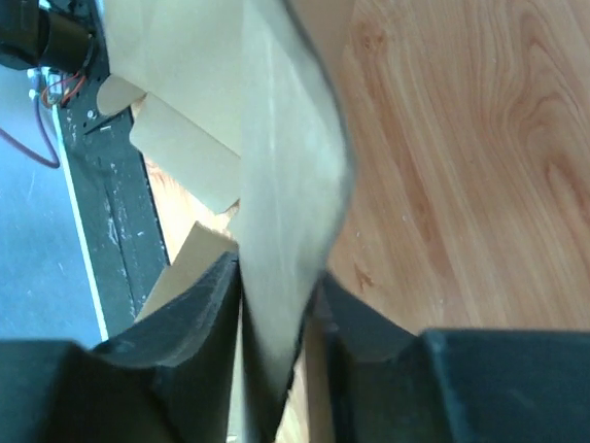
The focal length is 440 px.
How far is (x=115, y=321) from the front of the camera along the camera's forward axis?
50.3 centimetres

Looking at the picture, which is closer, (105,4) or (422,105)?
(422,105)

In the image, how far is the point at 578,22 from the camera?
0.30m

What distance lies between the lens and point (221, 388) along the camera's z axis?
10.4 centimetres

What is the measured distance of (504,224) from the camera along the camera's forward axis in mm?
323

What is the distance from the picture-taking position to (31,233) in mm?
575

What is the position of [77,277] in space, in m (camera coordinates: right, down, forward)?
(-0.270, 0.070, 0.534)

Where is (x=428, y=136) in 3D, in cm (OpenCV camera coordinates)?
(10.2, -6.5, 34.4)

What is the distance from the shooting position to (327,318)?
0.09 meters

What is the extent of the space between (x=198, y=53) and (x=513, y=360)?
45.9 centimetres

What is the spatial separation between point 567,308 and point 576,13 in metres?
0.20

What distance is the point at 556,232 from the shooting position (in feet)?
1.01

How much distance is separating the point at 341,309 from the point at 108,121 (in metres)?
0.48

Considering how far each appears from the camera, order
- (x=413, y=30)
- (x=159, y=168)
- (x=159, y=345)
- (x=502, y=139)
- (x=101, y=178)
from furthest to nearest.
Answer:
(x=101, y=178) > (x=159, y=168) > (x=413, y=30) > (x=502, y=139) > (x=159, y=345)

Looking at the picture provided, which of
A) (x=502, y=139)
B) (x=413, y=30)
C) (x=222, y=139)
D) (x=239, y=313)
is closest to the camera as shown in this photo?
(x=239, y=313)

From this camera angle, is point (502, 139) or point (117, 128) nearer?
point (502, 139)

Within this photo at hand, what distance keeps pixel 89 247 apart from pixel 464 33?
1.487 feet

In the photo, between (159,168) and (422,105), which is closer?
(422,105)

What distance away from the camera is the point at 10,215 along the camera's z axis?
23.44 inches

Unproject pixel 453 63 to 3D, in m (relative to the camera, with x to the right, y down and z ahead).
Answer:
(0.118, -0.118, 0.333)

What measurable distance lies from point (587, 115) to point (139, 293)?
1.437ft

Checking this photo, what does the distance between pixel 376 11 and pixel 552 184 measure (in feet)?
0.62

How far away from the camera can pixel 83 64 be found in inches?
19.51
